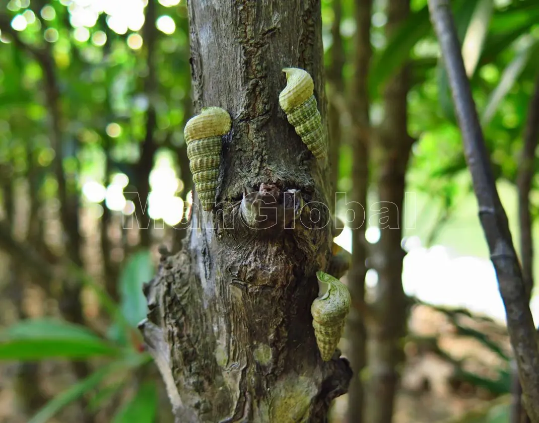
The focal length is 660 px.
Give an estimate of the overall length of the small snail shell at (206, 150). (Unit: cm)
~2.9 centimeters
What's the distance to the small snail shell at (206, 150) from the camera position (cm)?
~18.9 centimeters
